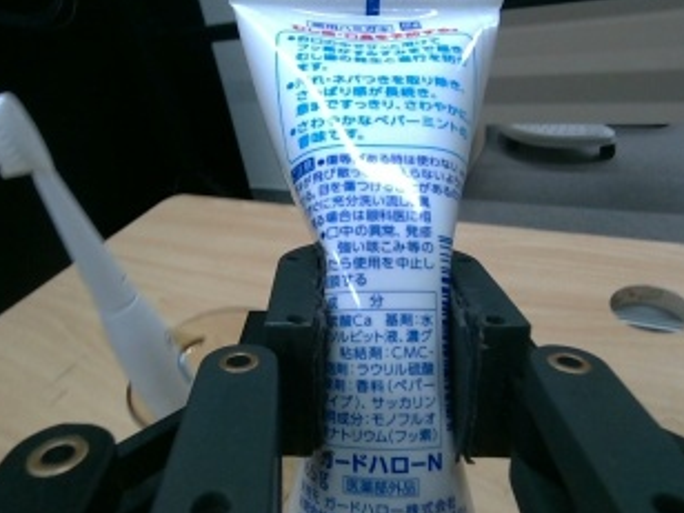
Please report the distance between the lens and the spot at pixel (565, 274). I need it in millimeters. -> 381
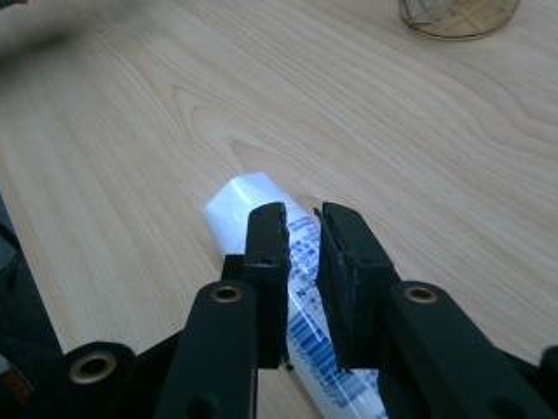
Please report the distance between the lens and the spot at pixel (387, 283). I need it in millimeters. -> 75
